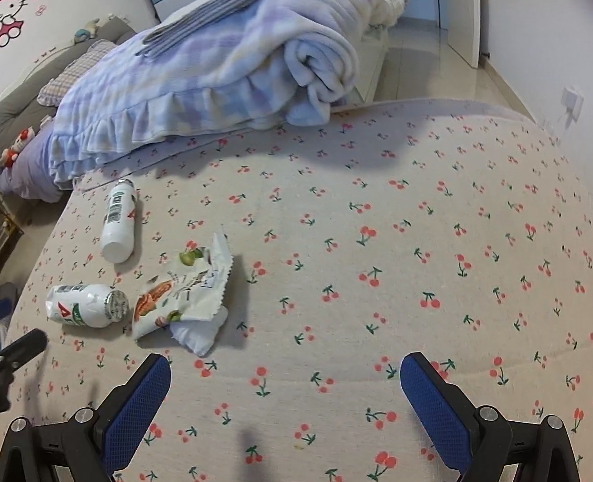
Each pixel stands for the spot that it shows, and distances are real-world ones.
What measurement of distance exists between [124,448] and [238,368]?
10.7 centimetres

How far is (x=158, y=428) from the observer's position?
0.139 metres

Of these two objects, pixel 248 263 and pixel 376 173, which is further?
pixel 376 173

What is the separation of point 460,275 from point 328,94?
0.191 meters

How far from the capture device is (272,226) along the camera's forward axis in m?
0.225

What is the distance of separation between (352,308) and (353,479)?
10.6 centimetres

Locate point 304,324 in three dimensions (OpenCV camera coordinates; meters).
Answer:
(0.005, 0.053, 0.170)

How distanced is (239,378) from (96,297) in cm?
13.7

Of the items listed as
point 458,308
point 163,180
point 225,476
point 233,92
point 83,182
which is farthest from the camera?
point 83,182

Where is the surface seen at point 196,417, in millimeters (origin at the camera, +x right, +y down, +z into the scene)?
(-64, 111, 142)

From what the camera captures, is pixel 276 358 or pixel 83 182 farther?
pixel 83 182

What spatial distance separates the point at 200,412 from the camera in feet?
0.473

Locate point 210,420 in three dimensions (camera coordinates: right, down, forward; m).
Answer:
(-0.053, 0.110, 0.140)

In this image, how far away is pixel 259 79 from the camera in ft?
0.781

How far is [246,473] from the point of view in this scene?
0.116 metres

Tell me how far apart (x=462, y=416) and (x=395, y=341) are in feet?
0.302

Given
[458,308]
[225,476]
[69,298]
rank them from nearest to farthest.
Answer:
[225,476] < [458,308] < [69,298]

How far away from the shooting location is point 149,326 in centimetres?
16.8

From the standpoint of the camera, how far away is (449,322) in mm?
150

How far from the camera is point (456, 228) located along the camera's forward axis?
0.191m

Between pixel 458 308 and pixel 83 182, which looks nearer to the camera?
pixel 458 308

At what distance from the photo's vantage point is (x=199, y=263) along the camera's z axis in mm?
212

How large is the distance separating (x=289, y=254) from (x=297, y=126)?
17.9 centimetres
